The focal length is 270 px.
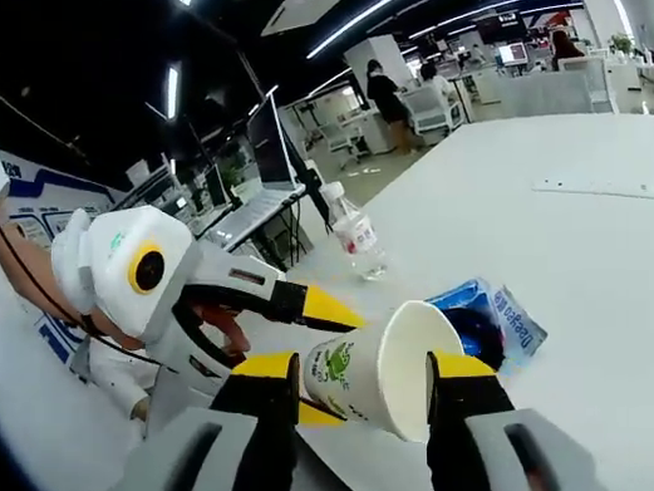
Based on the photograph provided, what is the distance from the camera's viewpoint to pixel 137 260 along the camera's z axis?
4.08 inches

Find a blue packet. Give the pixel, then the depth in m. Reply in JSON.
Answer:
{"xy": [500, 318], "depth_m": 0.243}

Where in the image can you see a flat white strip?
(596, 188)

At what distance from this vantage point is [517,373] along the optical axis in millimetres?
190

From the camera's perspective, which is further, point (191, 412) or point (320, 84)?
point (320, 84)

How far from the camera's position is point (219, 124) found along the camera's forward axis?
15.541ft

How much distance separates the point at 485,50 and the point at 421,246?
5.996 m

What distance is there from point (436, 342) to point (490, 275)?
0.256 metres

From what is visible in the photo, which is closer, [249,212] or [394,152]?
[249,212]

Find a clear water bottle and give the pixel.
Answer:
[355,232]

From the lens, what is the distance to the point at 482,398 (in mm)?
62

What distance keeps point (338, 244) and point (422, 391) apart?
0.530 m

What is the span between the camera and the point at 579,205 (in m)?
0.291

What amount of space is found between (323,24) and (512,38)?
10.247 feet

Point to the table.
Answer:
[619, 255]

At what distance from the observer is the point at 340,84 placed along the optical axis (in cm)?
522.7

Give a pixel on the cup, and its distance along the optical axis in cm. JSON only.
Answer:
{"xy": [374, 374], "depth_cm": 9.4}

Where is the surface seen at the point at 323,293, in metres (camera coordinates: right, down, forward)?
(-0.003, 0.030, 0.167)

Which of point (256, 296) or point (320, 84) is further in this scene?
point (320, 84)

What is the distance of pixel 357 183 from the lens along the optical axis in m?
3.461

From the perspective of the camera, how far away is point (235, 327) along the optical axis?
0.635 feet

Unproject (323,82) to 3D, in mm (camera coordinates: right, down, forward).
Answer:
(-167, -3642, 5129)
